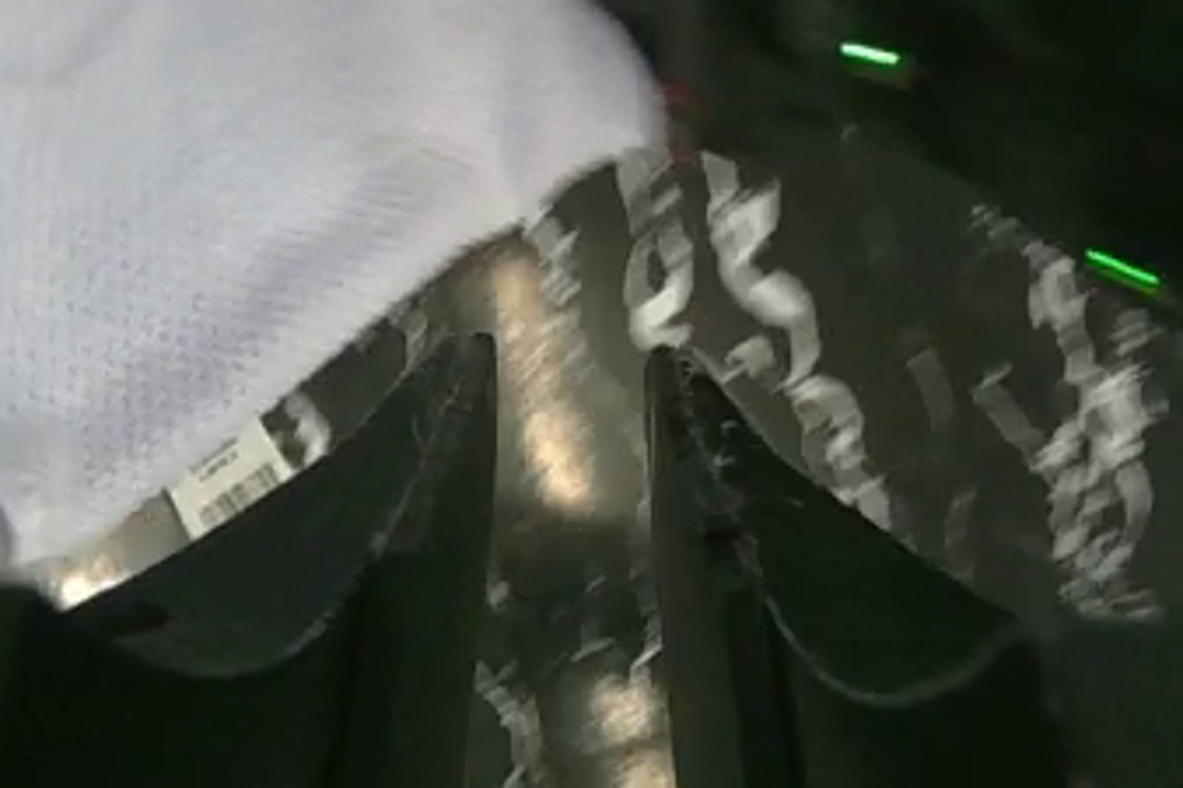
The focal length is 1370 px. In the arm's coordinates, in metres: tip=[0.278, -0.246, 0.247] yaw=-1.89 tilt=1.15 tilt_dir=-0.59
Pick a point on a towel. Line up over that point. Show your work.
Towel: pixel (110, 187)
Where the gripper would land: (128, 436)
Error right in the image ≈ -0.011 m
Error up in the image ≈ 0.058 m
Image right, in the arm's axes = (cos(yaw), sin(yaw)) = (cos(-1.89), sin(-1.89)) = (-0.314, -0.949)
Image up, in the arm's axes = (-sin(yaw), cos(yaw)) = (0.949, -0.314)
Move = error right × image right + error up × image up = -0.011 × (-0.314, -0.949) + 0.058 × (0.949, -0.314) = (0.058, -0.008) m
Target = tip + move = (0.278, -0.246) + (0.058, -0.008) = (0.336, -0.254) m
Distance to move = √(0.058² + (-0.008)²) = 0.059 m
Already lined up (within 0.02 m)? 0.059 ≥ 0.02, so no
